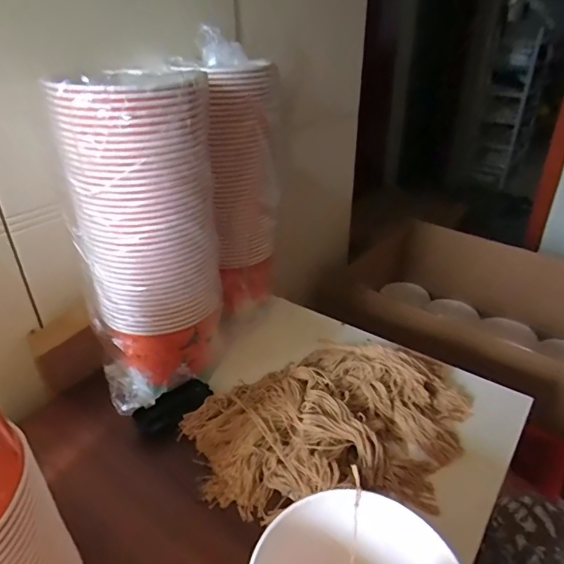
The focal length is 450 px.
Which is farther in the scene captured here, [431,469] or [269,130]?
[269,130]

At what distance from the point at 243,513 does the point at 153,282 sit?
291 millimetres

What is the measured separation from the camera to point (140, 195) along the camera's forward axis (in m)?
0.49

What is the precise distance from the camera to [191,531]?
1.622ft

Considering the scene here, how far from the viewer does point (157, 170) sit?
47.8 cm

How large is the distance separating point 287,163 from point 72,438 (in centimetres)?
163.5

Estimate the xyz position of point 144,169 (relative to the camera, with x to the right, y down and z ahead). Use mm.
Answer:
(-148, -121, 478)

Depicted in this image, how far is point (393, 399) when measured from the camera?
2.019ft

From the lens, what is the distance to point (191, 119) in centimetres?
48.5

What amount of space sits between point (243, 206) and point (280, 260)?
1.20 m

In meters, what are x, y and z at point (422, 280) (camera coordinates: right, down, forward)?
(0.524, -0.006, 1.667)

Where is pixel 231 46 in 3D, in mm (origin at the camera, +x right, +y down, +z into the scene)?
(-71, -334, 631)

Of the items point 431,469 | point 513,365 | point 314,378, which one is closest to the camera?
point 431,469

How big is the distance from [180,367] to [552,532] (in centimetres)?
48.8

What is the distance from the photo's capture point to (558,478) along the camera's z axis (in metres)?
1.05

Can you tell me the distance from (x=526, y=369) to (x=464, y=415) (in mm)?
451

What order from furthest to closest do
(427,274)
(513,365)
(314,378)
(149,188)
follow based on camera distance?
(427,274) > (513,365) > (314,378) > (149,188)

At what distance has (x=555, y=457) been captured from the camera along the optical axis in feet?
3.46

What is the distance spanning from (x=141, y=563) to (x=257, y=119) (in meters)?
0.57

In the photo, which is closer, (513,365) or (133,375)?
(133,375)

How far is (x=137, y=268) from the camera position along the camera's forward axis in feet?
1.76

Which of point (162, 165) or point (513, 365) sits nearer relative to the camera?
point (162, 165)

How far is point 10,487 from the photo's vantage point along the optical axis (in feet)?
1.10
